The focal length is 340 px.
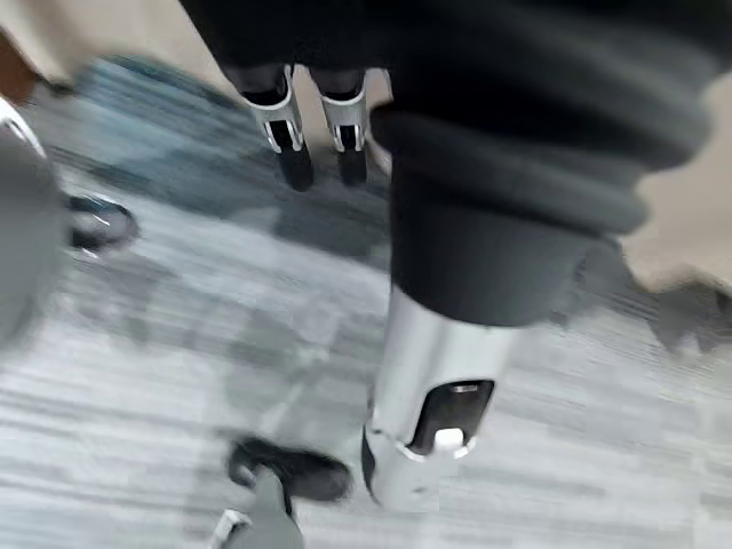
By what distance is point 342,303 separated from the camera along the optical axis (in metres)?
0.577

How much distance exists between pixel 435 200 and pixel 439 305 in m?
0.041

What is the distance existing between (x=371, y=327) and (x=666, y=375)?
68.1cm

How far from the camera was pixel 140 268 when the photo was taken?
0.496m

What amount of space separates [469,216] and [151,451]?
604mm

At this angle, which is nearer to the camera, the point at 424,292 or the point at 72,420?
the point at 424,292

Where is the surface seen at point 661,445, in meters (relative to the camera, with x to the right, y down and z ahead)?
(0.630, 0.353, 0.760)

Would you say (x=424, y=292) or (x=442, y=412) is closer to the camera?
(x=424, y=292)

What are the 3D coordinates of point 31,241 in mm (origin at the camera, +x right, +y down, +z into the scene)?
(-161, -20, 161)

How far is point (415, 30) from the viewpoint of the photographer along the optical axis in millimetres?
59

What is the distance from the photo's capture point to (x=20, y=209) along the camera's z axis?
0.494ft

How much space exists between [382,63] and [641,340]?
0.891 meters

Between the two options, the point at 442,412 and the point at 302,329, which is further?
the point at 302,329

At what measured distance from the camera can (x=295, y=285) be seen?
55.5cm

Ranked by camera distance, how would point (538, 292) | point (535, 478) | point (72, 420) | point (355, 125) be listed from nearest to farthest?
point (538, 292) → point (355, 125) → point (72, 420) → point (535, 478)

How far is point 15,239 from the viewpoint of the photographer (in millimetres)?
153

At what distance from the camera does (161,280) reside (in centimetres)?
50.3

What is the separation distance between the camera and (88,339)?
0.481 meters

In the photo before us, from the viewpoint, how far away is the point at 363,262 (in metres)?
0.585

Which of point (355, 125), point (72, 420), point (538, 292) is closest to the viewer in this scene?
point (538, 292)

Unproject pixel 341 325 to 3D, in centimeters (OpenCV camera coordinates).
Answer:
(-5.7, 6.7, 57.7)

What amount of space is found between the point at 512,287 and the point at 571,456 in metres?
0.768

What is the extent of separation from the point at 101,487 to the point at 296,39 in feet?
2.123
